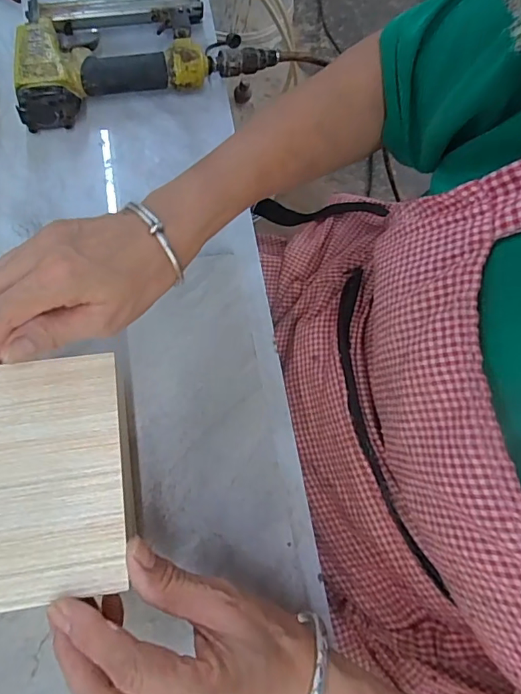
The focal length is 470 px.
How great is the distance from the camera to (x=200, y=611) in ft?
0.836

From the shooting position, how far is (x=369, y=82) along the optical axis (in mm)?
290

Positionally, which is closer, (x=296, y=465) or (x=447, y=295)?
(x=447, y=295)

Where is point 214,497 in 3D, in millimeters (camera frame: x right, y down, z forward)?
(-37, 96, 345)

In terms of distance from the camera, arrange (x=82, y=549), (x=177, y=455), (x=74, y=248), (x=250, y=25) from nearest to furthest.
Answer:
1. (x=74, y=248)
2. (x=82, y=549)
3. (x=177, y=455)
4. (x=250, y=25)

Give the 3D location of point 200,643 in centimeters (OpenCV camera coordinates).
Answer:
(-3.3, 13.4, 24.9)

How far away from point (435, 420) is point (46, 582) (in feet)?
0.674

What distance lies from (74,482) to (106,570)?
0.044 m

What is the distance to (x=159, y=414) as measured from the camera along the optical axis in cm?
34.8

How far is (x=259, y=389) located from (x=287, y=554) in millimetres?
108

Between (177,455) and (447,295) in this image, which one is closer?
(447,295)

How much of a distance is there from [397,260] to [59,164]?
0.300 meters

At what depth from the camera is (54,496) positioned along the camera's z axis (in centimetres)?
24.9

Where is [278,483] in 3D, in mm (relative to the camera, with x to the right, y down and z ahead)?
(6, 88, 360)

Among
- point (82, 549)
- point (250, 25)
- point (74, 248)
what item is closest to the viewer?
point (74, 248)

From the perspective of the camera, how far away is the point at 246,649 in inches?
9.81

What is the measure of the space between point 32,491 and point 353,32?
158.4cm

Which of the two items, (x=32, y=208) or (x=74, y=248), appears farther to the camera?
(x=32, y=208)

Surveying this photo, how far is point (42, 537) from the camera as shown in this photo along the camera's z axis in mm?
245

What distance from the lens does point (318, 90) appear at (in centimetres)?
28.5

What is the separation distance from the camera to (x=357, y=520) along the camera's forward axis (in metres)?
0.370

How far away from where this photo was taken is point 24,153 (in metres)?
0.378

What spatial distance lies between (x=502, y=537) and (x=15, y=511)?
8.87 inches
